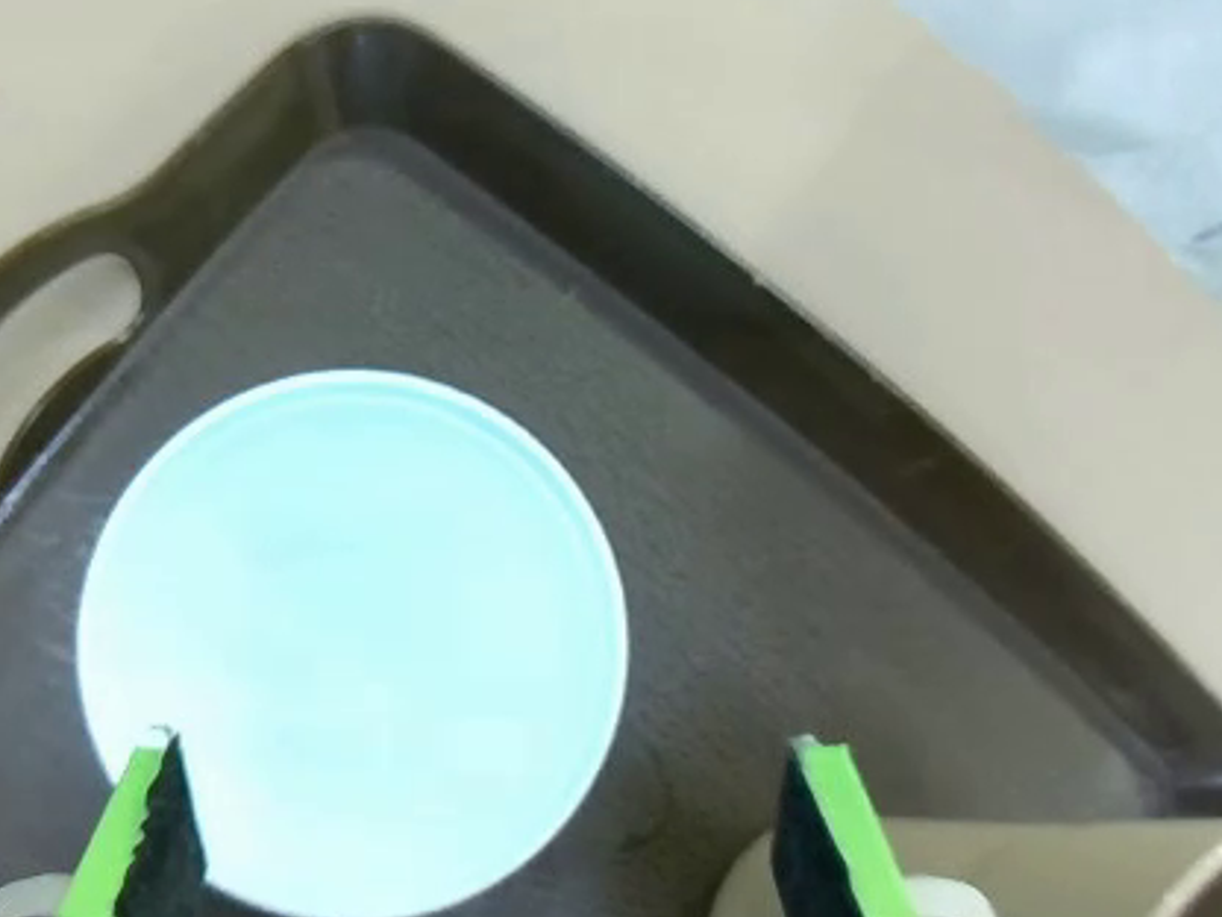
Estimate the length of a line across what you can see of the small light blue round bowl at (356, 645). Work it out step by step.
Real size ~ 11.1 cm
Edge pixels: (167, 442), (545, 841)
Apparent size = sqrt((545 - 167)**2 + (841 - 442)**2) = 550 px
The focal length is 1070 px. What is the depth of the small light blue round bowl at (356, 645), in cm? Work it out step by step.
Distance = focal length * real size / apparent size = 1070 * 11.1 / 550 = 21.6 cm
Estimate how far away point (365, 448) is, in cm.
22.2
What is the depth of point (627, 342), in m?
0.287
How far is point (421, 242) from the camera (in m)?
0.283
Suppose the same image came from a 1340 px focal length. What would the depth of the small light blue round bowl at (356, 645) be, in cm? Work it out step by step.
Distance = focal length * real size / apparent size = 1340 * 11.1 / 550 = 27.0 cm
